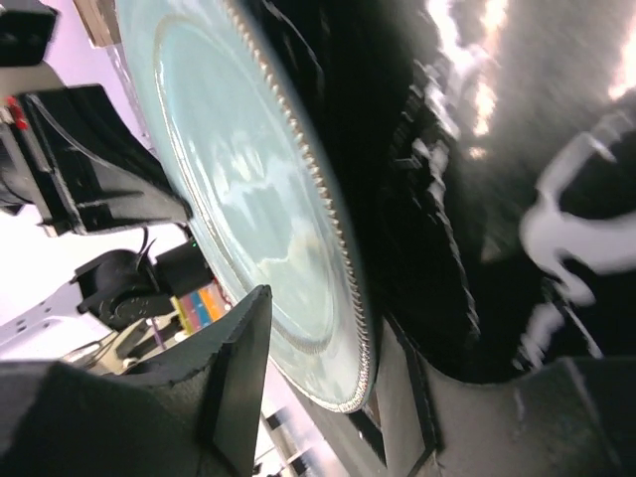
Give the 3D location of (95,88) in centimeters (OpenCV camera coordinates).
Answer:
(-16.7, -11.3, 28.4)

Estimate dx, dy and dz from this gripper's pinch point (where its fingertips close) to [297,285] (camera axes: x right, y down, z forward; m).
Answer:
(-0.010, 0.002, 0.042)

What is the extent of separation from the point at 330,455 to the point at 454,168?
40.4 cm

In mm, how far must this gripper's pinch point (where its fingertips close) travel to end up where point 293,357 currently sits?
91

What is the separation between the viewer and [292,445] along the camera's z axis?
794 millimetres

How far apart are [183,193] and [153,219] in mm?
35

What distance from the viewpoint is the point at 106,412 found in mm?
42

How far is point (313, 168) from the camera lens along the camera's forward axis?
4.28 inches

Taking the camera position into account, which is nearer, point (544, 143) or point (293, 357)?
point (544, 143)

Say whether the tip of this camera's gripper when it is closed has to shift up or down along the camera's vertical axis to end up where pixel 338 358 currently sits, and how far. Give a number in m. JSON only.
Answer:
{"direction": "down", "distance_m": 0.031}

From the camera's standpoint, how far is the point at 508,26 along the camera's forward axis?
2.50 inches

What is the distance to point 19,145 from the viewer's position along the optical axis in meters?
0.255

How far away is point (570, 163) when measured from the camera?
65 mm

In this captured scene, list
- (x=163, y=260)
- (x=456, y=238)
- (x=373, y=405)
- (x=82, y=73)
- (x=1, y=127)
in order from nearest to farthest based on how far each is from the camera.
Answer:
(x=456, y=238), (x=373, y=405), (x=1, y=127), (x=163, y=260), (x=82, y=73)

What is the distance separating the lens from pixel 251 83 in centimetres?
13.8

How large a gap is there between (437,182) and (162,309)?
1.445ft

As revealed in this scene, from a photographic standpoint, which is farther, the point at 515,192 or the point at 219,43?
the point at 219,43

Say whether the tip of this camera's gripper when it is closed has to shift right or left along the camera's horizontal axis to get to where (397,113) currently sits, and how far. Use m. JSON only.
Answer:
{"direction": "right", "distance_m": 0.020}

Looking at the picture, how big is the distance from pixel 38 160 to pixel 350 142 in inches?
9.87

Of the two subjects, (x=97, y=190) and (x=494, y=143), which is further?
(x=97, y=190)

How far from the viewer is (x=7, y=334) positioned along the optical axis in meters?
0.409

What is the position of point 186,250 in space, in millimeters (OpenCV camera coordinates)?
(-169, 10, 483)

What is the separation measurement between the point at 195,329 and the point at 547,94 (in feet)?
3.079

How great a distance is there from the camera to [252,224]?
21.1 centimetres

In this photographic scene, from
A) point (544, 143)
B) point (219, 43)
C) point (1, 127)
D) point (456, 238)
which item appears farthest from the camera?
point (1, 127)

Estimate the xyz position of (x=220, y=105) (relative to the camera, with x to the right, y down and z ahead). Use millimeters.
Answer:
(-46, -62, 175)

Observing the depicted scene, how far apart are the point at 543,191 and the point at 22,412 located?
80mm
